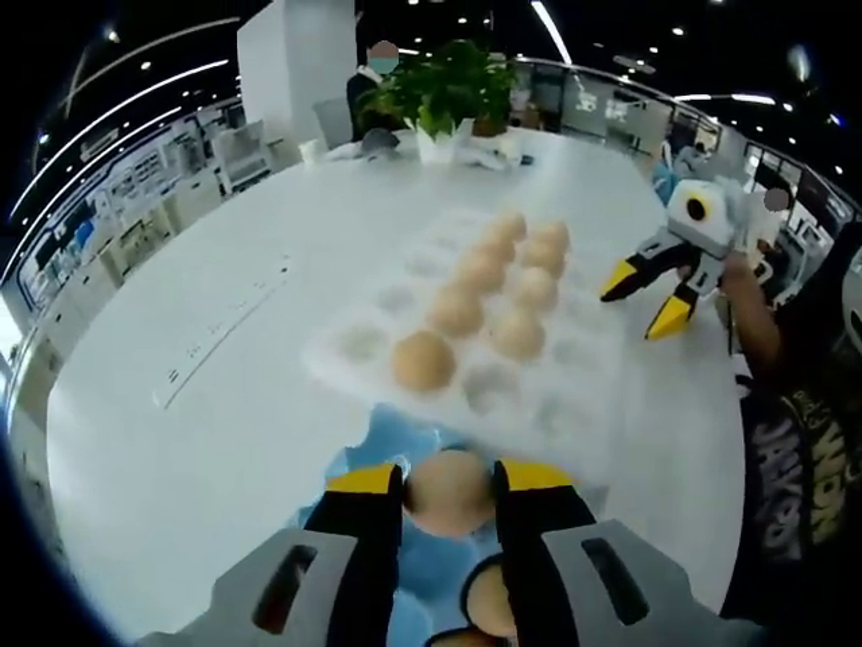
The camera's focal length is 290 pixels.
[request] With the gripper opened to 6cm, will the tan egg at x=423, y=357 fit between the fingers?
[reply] yes
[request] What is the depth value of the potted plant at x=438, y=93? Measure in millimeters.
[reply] around 425mm
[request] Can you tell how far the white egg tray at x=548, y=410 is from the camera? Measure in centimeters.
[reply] around 16.7cm
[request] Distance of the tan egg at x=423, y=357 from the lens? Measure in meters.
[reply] around 0.172m
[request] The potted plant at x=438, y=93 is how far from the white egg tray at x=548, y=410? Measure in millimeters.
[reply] around 585mm
